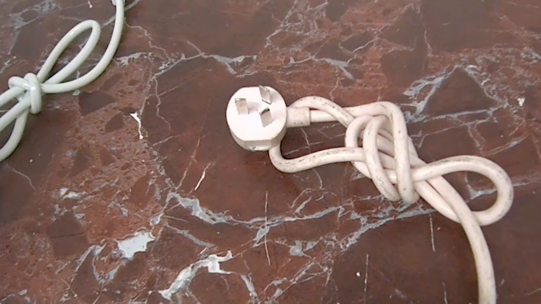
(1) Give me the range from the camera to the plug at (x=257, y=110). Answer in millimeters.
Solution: 249 millimetres.
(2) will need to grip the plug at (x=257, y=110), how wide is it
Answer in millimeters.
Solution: 36 millimetres.
